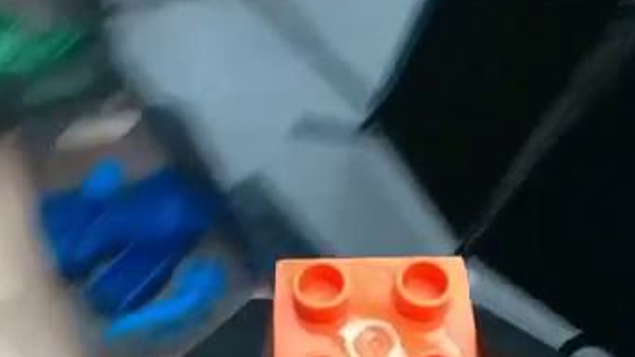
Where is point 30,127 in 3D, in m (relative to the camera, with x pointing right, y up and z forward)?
(-0.253, 0.045, 0.538)

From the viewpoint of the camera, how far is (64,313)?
45.3cm

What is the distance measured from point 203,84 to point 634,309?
139.0cm

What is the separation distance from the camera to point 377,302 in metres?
0.094

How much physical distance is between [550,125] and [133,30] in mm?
1361

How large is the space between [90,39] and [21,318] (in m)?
0.305

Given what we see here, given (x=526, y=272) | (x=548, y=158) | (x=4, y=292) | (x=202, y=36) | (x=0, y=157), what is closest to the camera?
(x=4, y=292)

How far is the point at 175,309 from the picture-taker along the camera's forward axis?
43.3 centimetres

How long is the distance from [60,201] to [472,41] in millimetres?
1263

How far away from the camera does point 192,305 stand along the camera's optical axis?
0.439 m

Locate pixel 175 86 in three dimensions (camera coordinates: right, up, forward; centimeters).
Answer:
(-43.7, 28.2, 189.3)

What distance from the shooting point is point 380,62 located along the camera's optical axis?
88.80 inches

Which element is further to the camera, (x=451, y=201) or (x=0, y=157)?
(x=451, y=201)

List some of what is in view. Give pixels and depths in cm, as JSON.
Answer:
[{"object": "four-stud orange-red block", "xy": [377, 354], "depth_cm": 8.8}]

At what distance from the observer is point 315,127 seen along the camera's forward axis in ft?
6.323

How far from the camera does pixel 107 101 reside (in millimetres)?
579

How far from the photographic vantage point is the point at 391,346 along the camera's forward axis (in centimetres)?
8.9

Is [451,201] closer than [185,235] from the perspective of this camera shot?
No
